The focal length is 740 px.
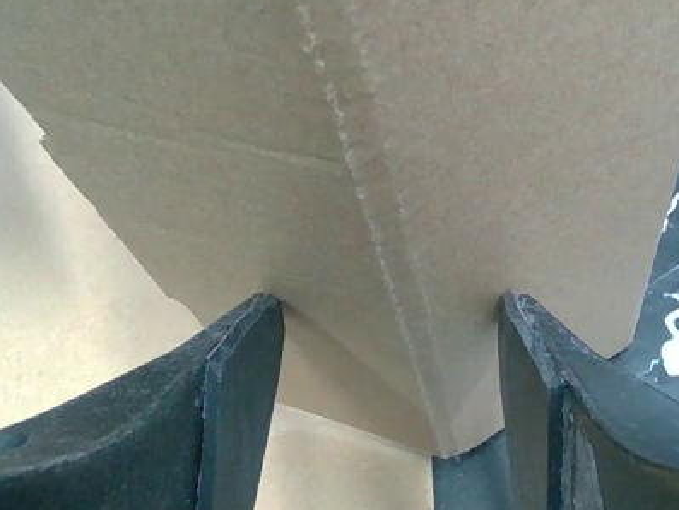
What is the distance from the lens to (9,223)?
0.298 meters

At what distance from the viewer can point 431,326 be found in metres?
0.133

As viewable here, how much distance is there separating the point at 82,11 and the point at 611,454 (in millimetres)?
79

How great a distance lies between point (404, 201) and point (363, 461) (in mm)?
136

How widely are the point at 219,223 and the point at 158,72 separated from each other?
3.7cm

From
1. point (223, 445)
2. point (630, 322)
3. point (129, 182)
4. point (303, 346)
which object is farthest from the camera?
point (630, 322)

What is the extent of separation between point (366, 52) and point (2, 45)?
64mm

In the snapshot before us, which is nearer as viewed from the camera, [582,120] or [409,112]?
[409,112]

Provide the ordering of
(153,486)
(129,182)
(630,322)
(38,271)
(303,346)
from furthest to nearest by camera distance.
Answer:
(38,271), (630,322), (303,346), (129,182), (153,486)

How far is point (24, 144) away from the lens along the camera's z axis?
0.319 metres

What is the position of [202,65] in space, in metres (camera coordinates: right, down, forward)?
(-0.016, -0.023, 0.091)

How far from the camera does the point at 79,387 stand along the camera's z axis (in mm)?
253

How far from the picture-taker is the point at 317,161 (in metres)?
0.097

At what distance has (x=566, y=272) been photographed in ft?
0.493

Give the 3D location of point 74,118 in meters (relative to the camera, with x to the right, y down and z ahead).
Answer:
(-0.042, -0.022, 0.123)

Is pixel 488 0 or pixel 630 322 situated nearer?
pixel 488 0

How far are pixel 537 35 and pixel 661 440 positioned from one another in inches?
2.02

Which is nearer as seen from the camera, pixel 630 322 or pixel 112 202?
pixel 112 202

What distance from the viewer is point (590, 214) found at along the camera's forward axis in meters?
0.138

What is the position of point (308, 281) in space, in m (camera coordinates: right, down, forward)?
(-0.005, 0.005, 0.133)

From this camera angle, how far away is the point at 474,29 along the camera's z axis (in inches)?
3.33

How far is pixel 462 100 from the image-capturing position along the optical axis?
3.62 inches

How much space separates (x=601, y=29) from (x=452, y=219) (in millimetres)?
35
